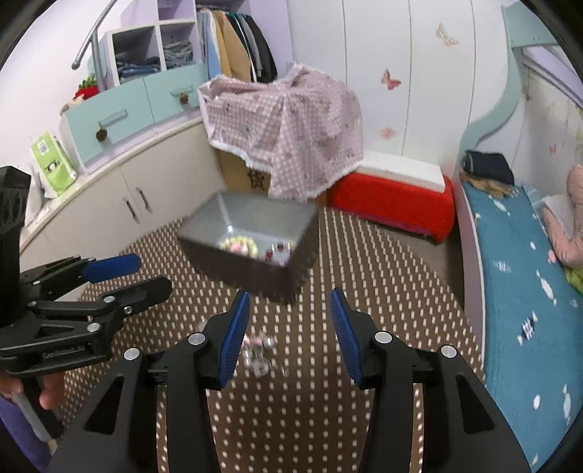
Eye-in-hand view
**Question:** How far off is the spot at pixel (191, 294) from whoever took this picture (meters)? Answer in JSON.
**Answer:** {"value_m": 0.255}

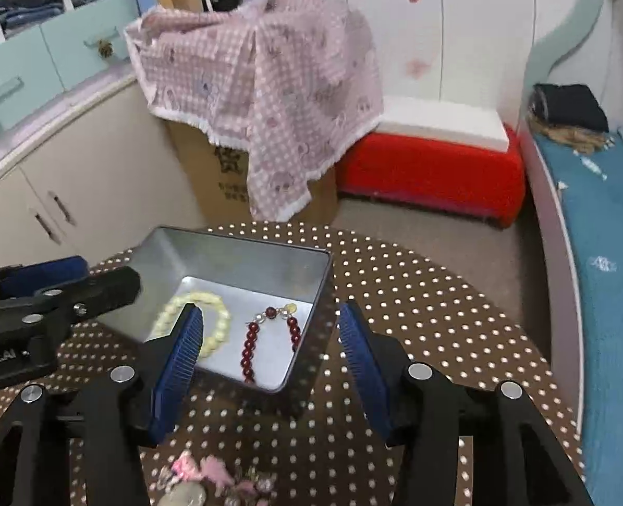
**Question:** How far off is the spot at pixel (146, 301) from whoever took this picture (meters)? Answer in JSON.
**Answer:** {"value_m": 0.233}

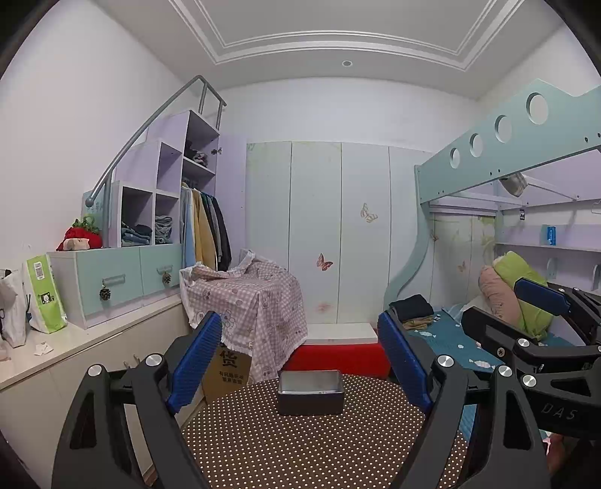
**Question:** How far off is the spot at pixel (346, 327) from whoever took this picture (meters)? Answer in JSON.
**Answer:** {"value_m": 1.736}

